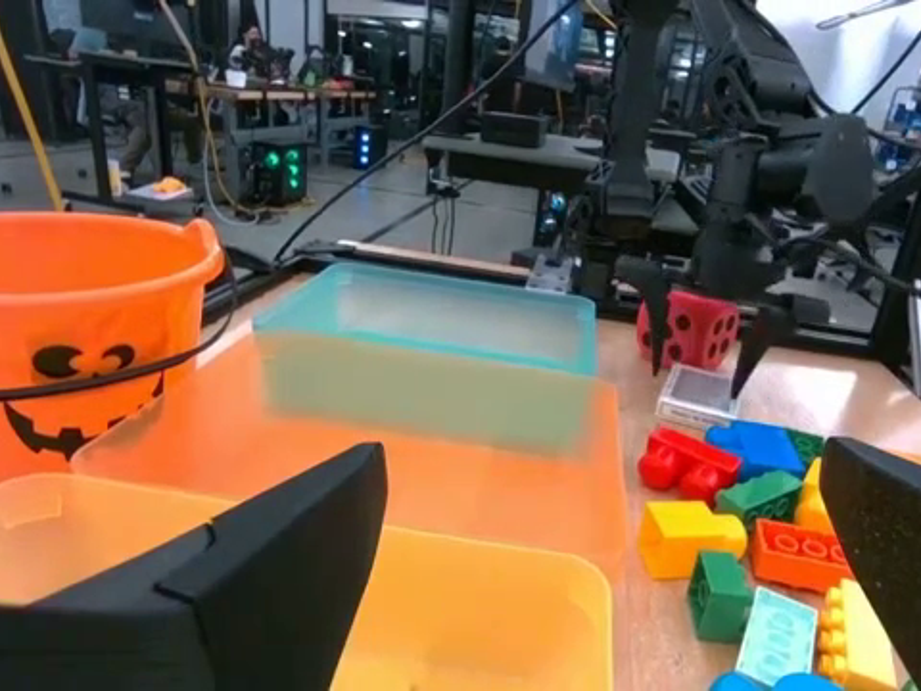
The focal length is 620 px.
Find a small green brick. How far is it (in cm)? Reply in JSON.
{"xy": [718, 594], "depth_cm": 30.4}
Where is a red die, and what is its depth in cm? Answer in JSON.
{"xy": [697, 346], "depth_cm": 61.6}
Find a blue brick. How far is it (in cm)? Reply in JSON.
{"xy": [753, 440], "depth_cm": 45.2}
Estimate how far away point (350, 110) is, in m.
4.826
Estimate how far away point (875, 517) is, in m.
0.091
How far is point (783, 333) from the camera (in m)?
0.519
